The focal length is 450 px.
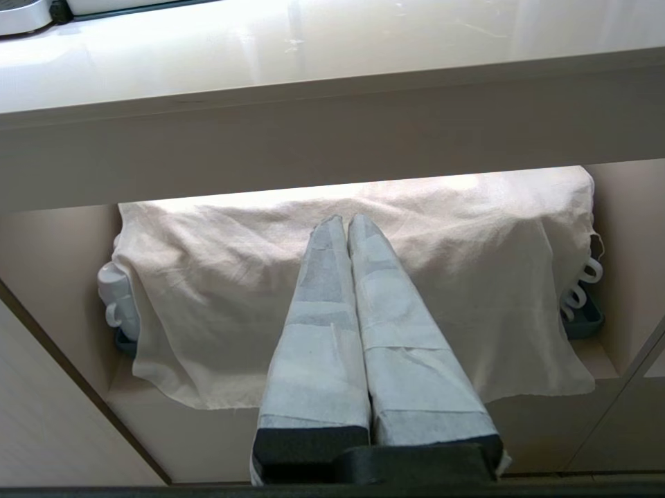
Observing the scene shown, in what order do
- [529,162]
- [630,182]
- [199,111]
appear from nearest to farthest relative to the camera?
[199,111]
[529,162]
[630,182]

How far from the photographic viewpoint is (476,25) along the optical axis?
41.4 cm

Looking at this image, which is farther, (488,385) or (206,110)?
(488,385)

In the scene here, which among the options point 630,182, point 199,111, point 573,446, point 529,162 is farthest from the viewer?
point 573,446

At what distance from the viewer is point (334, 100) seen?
36.6 centimetres

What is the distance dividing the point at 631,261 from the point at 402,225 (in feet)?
1.03

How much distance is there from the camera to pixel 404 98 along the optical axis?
367 mm

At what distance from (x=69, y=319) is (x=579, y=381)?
75.8 centimetres

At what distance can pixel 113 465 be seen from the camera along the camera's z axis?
0.86m

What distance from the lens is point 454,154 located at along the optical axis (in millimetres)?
412

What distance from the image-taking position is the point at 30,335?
21.94 inches

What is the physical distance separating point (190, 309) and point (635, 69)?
61.1 cm

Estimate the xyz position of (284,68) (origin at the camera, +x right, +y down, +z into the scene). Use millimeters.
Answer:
(-41, -152, 378)

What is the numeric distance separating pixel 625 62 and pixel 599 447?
0.78 m

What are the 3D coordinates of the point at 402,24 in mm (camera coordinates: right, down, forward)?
(66, -213, 432)

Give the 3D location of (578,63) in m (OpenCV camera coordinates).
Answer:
(0.185, -0.140, 0.351)

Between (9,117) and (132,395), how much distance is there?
1.662ft

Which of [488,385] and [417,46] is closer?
[417,46]

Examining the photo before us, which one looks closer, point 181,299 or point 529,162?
point 529,162

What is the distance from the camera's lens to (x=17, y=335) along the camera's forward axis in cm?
55.6

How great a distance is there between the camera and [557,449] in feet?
2.84

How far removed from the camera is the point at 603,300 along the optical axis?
2.338 feet

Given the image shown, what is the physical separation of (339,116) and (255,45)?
125mm
